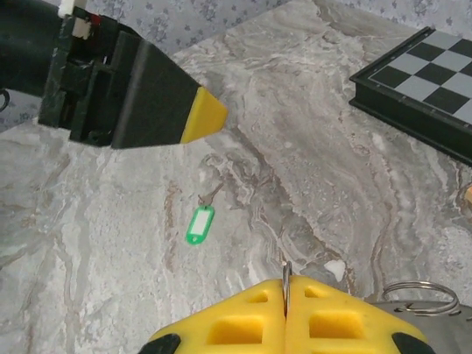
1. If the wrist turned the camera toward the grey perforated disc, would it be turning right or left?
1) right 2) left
1)
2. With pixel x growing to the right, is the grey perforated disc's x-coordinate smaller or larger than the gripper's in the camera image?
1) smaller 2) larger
2)
